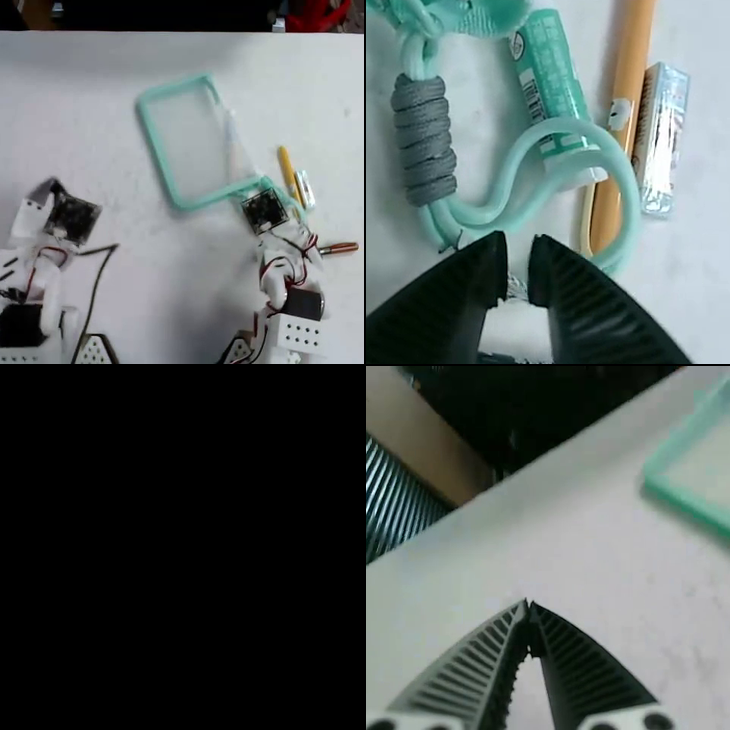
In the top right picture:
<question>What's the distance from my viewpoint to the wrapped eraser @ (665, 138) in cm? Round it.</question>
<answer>Its depth is about 17 centimeters.</answer>
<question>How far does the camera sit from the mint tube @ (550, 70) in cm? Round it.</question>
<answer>I'd say 15 centimeters.</answer>
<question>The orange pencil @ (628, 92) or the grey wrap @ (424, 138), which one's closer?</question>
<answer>Going with the grey wrap.</answer>
